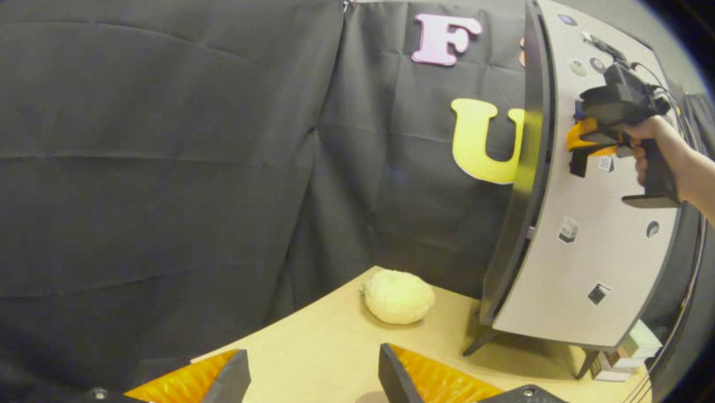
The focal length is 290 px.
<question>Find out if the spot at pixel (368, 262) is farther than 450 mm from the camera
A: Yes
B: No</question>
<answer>A</answer>
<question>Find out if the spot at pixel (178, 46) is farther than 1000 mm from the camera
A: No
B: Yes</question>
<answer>A</answer>
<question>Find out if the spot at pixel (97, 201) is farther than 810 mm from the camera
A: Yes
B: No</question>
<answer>B</answer>
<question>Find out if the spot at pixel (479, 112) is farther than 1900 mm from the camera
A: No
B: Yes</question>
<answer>A</answer>
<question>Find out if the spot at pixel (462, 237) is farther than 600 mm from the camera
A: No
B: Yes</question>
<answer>B</answer>
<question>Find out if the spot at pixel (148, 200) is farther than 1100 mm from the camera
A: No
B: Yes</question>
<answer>A</answer>
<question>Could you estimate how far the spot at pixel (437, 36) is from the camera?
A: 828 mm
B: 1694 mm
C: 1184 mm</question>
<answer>A</answer>
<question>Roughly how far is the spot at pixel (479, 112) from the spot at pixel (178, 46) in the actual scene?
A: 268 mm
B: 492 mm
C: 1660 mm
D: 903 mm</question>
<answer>D</answer>
